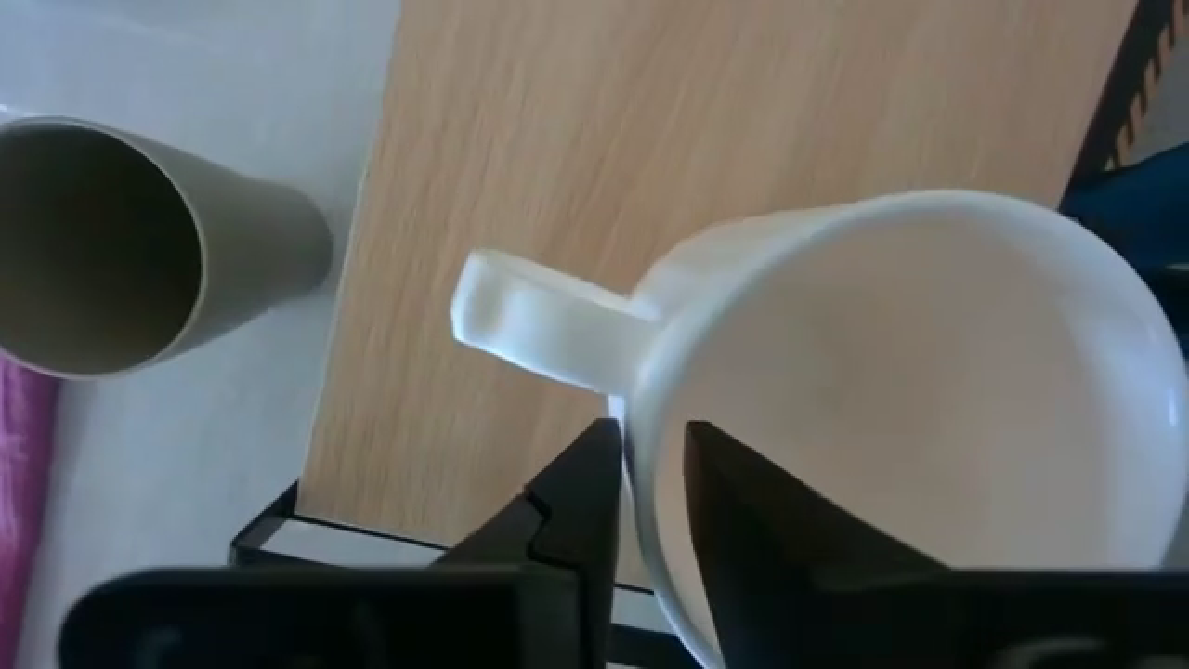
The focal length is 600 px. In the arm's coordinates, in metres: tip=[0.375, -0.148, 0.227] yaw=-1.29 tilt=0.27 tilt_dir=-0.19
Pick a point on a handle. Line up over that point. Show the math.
Handle: at (534, 316)
Spot straight below the gripper: (655, 444)
Error right in the image ≈ -0.021 m
Error up in the image ≈ 0.024 m
Image right, in the arm's axes = (cos(yaw), sin(yaw)) = (cos(-1.29), sin(-1.29)) = (0.277, -0.961)
Image up, in the arm's axes = (-sin(yaw), cos(yaw)) = (0.961, 0.277)
Move = error right × image right + error up × image up = -0.021 × (0.277, -0.961) + 0.024 × (0.961, 0.277) = (0.017, 0.027) m
Goal = tip + move = (0.375, -0.148) + (0.017, 0.027) = (0.392, -0.121) m
Distance to move = √(0.017² + 0.027²) = 0.032 m
Lined up already (within 0.02 m)? 0.032 ≥ 0.02, so no
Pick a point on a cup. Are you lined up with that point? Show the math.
Cup: at (158, 244)
Spot straight below the gripper: (655, 444)
Error right in the image ≈ -0.175 m
Error up in the image ≈ 0.045 m
Image right, in the arm's axes = (cos(yaw), sin(yaw)) = (cos(-1.29), sin(-1.29)) = (0.277, -0.961)
Image up, in the arm's axes = (-sin(yaw), cos(yaw)) = (0.961, 0.277)
Move = error right × image right + error up × image up = -0.175 × (0.277, -0.961) + 0.045 × (0.961, 0.277) = (-0.005, 0.181) m
Goal = tip + move = (0.375, -0.148) + (-0.005, 0.181) = (0.370, 0.033) m
Distance to move = √((-0.005)² + 0.181²) = 0.181 m
Lined up (within 0.02 m)? 0.181 ≥ 0.02, so no
